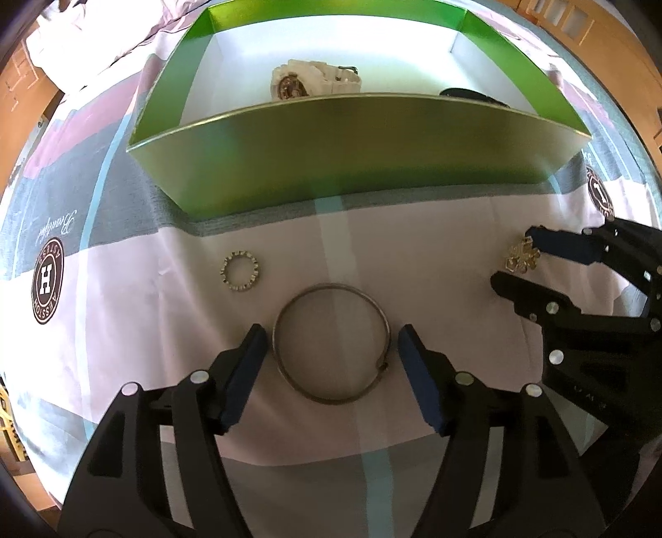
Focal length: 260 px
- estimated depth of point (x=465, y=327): 12.6 cm
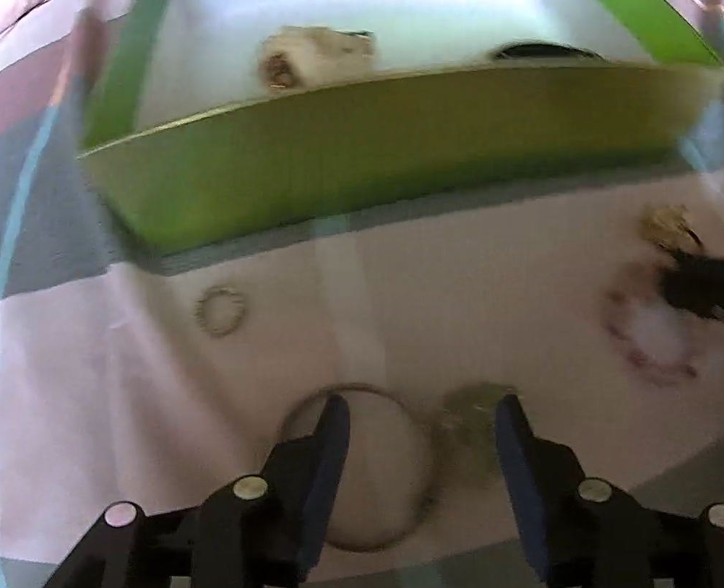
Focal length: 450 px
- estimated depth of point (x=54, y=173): 21.9 cm
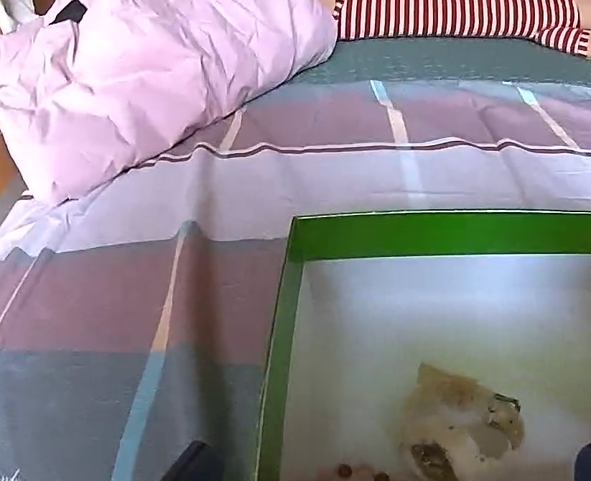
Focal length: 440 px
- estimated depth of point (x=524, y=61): 68.2 cm
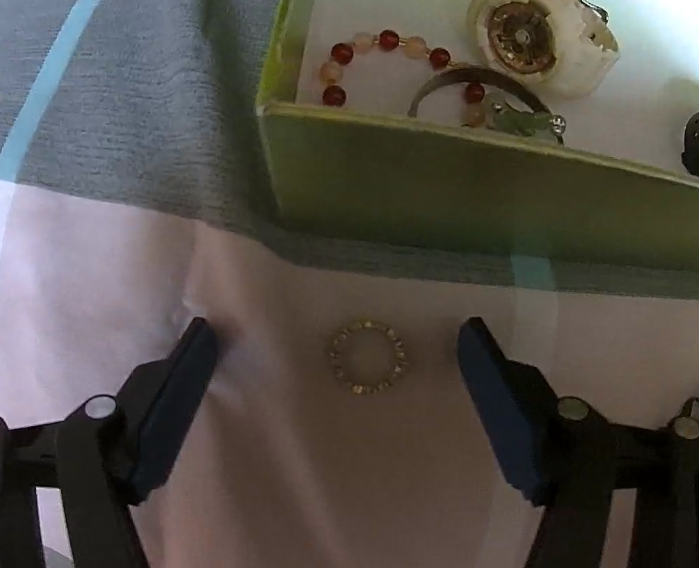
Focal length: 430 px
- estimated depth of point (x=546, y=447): 7.3 cm
